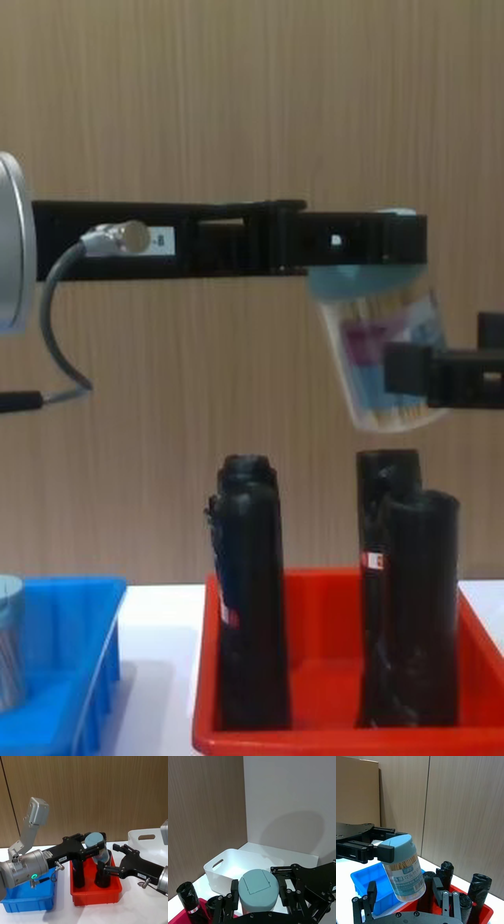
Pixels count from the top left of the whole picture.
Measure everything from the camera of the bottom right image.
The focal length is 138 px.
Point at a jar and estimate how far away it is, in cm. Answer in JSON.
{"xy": [405, 869], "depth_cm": 16.8}
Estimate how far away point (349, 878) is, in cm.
60.3
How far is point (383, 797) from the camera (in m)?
0.924
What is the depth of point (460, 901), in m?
0.295
